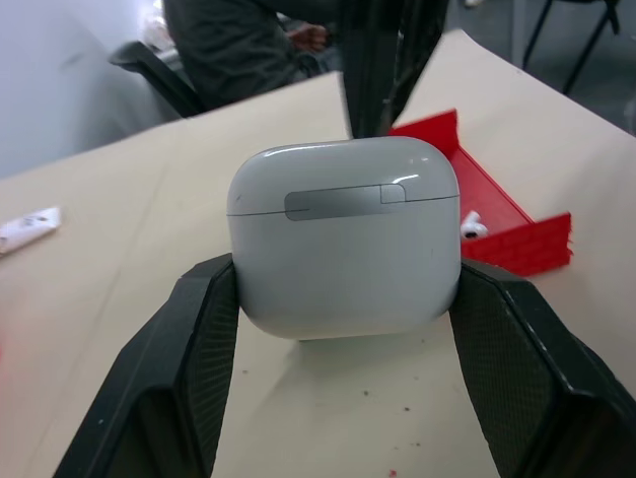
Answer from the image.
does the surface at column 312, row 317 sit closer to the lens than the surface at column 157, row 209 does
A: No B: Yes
B
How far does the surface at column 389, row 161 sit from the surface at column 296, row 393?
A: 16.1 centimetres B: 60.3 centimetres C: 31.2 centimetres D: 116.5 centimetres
A
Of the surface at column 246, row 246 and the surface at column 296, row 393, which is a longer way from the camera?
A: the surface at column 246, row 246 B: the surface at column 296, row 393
B
